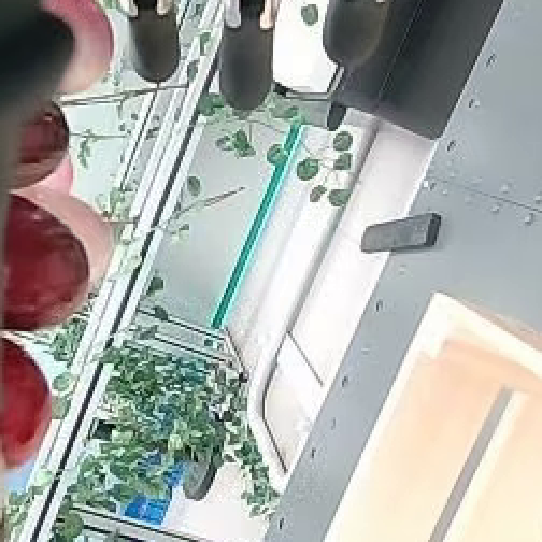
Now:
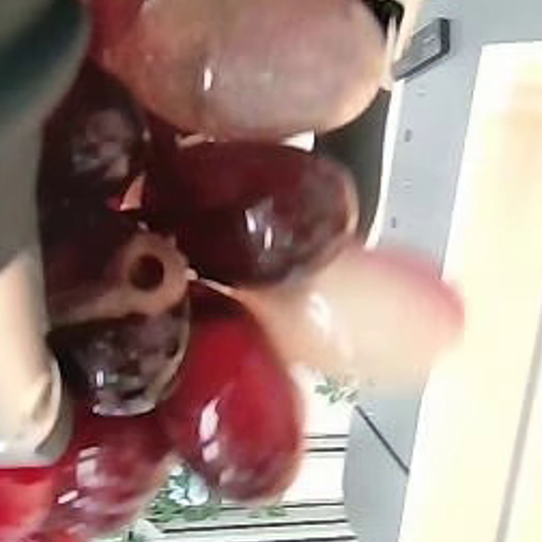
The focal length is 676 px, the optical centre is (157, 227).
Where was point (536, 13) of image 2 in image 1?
[512, 249]
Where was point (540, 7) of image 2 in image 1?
[517, 245]
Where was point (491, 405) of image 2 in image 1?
out of view
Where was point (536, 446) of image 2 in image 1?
out of view
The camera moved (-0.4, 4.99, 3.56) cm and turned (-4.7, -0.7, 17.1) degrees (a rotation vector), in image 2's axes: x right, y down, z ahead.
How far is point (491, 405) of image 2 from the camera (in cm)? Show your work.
Match in image 1: out of view, so can't triangulate
Depth ≈ 38.3 cm
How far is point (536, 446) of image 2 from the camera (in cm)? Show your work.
Match in image 1: out of view, so can't triangulate
Depth ≈ 39.7 cm
